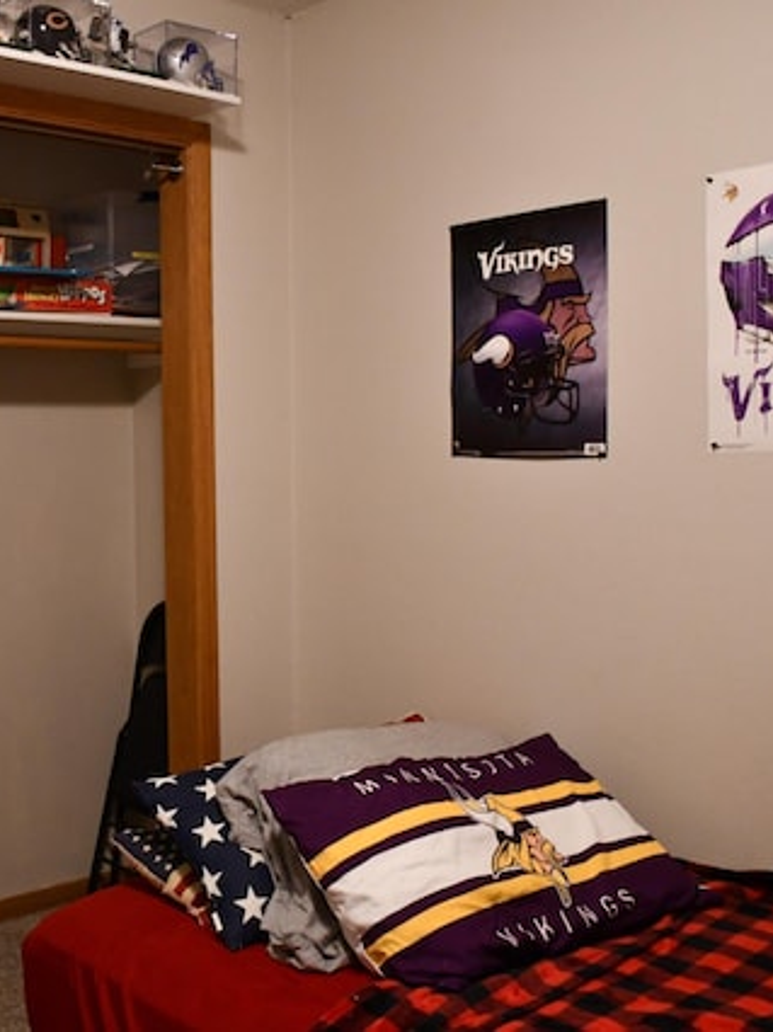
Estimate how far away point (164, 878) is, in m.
2.432
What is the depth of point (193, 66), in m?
2.764
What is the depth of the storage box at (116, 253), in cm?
328.9
